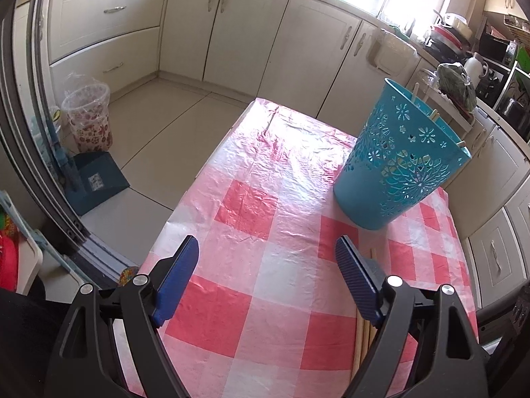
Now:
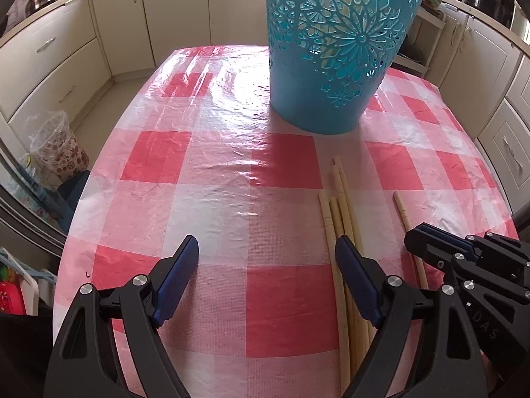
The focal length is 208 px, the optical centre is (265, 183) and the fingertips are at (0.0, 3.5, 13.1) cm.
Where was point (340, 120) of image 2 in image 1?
[379, 222]
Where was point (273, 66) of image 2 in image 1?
[352, 171]
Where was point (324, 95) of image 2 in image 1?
[379, 207]
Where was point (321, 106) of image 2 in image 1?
[373, 212]
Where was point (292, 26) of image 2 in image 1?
[384, 159]
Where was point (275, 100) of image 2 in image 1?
[341, 193]
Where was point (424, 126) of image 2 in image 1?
[428, 231]
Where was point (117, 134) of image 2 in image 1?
[210, 172]
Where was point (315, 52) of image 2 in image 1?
[389, 182]
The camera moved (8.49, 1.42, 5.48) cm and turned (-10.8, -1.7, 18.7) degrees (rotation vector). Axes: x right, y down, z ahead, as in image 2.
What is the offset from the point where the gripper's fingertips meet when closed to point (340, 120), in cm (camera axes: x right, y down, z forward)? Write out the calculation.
Same point in image 1: (379, 222)
Lens distortion: too large to triangulate
Depth by eye ≈ 17.2 cm
Right of the camera ≈ 6.7 cm
Down from the camera ≈ -5.6 cm
From the fingertips = (right, down, depth) − fingertips = (6.7, -5.6, 17.2) − (0.0, 3.5, 13.1) = (6.7, -9.1, 4.1) cm
If I closed now, would that point be between the fingertips? no
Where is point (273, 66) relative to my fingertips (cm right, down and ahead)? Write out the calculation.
Same point in image 1: (352, 171)
Lens distortion: too large to triangulate
Depth by eye ≈ 16.0 cm
Right of the camera ≈ 0.7 cm
Down from the camera ≈ -10.1 cm
From the fingertips = (right, down, depth) − fingertips = (0.7, -10.1, 16.0) − (0.0, 3.5, 13.1) = (0.7, -13.6, 2.9) cm
If I closed now, would that point be between the fingertips? no
